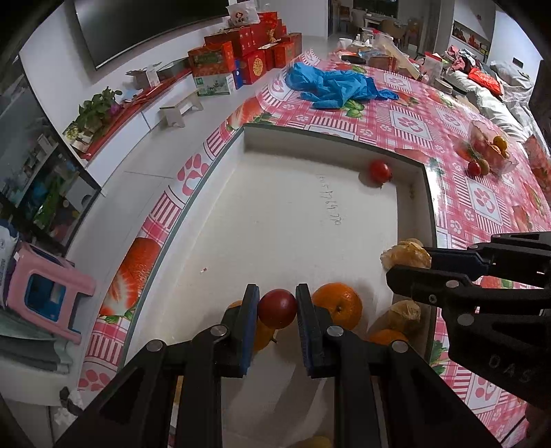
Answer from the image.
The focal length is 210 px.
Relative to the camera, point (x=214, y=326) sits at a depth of 80 mm.
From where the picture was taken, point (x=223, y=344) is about 73 mm away.
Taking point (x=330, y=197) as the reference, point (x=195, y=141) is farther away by 966 mm.
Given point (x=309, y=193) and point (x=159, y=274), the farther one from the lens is point (x=309, y=193).
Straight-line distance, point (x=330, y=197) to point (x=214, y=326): 163 mm.
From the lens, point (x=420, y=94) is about 349 mm away.
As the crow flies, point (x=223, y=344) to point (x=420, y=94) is 608 mm.
